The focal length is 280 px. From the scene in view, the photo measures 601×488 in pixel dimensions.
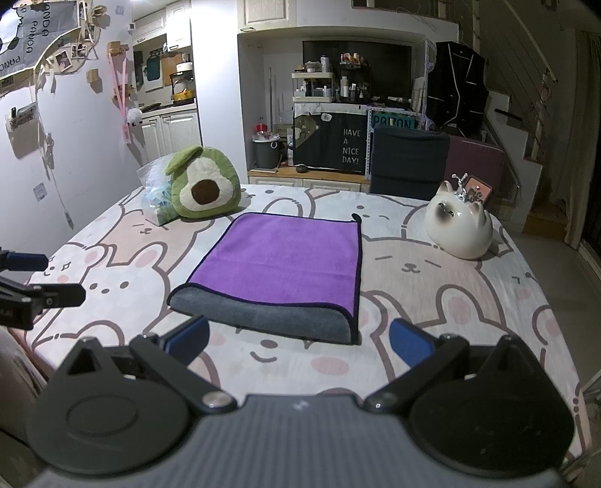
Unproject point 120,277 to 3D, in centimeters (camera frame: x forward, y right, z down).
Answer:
(48.8, -37.0, 4.6)

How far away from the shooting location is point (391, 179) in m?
1.30

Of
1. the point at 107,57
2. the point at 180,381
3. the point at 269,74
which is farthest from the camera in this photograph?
the point at 269,74

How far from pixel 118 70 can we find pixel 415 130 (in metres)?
1.43

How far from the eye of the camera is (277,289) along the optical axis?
45.6 centimetres

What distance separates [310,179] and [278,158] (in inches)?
15.10

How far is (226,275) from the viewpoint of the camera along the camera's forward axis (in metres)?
0.48

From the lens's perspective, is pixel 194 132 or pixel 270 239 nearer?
pixel 270 239

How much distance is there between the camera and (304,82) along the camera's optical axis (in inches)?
78.31

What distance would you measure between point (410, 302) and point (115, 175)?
4.268 ft

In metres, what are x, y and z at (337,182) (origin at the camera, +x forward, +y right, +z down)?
(2.235, 0.305, -0.596)

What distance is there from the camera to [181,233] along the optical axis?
24.21 inches

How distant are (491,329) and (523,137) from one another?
217.0 centimetres

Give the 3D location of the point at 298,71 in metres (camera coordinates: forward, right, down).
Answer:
(1.916, -0.016, -1.494)

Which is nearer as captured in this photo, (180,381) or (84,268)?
(180,381)

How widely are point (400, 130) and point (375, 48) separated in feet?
4.50

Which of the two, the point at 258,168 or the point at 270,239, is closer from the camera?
the point at 270,239

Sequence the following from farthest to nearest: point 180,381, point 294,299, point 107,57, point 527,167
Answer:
point 527,167 > point 107,57 > point 294,299 > point 180,381

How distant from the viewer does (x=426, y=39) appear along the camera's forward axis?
1398mm

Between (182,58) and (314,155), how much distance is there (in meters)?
1.79

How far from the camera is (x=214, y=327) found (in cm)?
39.2

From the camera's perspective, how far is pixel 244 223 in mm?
632

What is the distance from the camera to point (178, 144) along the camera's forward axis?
2.38 meters
